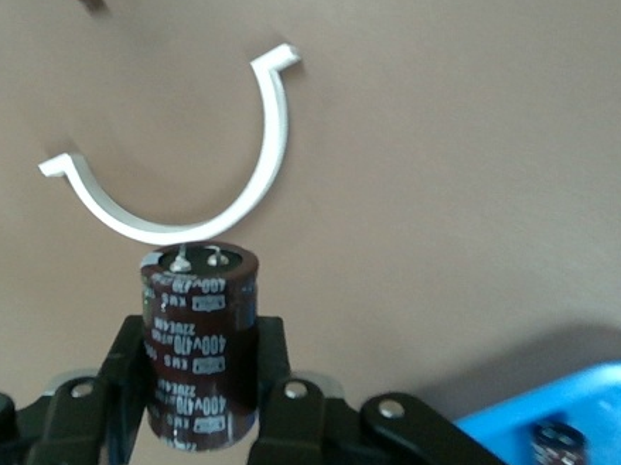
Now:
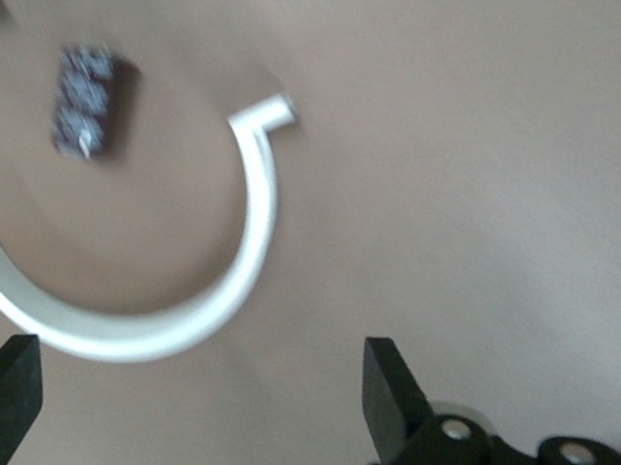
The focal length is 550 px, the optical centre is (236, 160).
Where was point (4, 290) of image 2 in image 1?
[94, 198]
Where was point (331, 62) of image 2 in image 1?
[324, 26]
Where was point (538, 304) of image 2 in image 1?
[487, 201]
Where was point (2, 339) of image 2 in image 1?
[88, 246]
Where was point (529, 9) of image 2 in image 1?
out of view
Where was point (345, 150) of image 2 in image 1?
[336, 88]
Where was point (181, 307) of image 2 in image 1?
[219, 214]
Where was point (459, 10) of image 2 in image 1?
out of view
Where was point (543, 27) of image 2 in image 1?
out of view
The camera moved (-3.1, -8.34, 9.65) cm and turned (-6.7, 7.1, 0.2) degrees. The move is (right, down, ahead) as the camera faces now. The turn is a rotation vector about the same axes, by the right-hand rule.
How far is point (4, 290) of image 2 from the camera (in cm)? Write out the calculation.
Same point in image 1: (94, 198)
Lens distortion: small
With the camera's turn undone = (94, 198) rotated by (6.7, -7.1, -0.2) degrees = (19, 134)
Parallax in y = 134 - 290 = -156 px
Pixels from centre = 134 - 160 = -26 px
Depth = (focal length * move down - pixels from centre * move ahead) / parallax = (550 * (-8.34) - (-26) * 9.65) / (-156) = (-4587 - (-250.9)) / (-156) = -4336.1 / (-156) = 27.8 cm
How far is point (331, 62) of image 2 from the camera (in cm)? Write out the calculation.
Same point in image 1: (324, 26)
Lens distortion: small
With the camera's turn undone = (324, 26) rotated by (6.7, -7.1, -0.2) degrees = (256, -43)
Parallax in y = -43 - 62 = -105 px
Pixels from centre = -43 - 160 = -203 px
Depth = (focal length * move down - pixels from centre * move ahead) / parallax = (550 * (-8.34) - (-203) * 9.65) / (-105) = (-4587 - (-1958.95)) / (-105) = -2628.05 / (-105) = 25.0 cm
